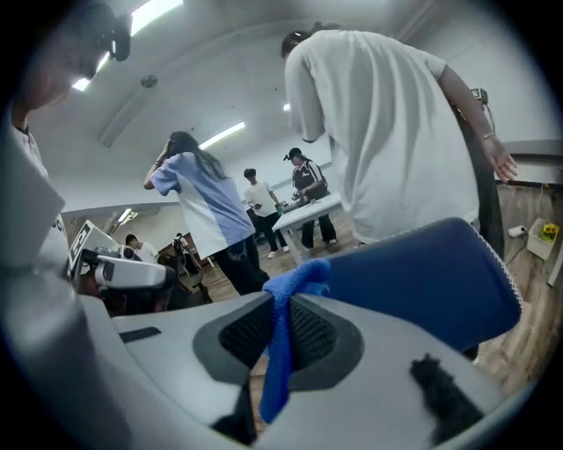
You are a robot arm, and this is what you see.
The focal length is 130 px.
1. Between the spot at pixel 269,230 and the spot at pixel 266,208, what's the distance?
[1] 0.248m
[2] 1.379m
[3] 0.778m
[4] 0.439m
[4]
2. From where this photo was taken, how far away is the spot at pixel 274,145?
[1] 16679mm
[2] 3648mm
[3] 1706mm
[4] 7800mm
[2]
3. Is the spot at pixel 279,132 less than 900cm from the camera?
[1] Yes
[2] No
[1]
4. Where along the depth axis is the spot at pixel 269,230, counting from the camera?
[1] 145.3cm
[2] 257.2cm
[2]
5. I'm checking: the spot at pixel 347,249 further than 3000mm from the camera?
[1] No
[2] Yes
[1]
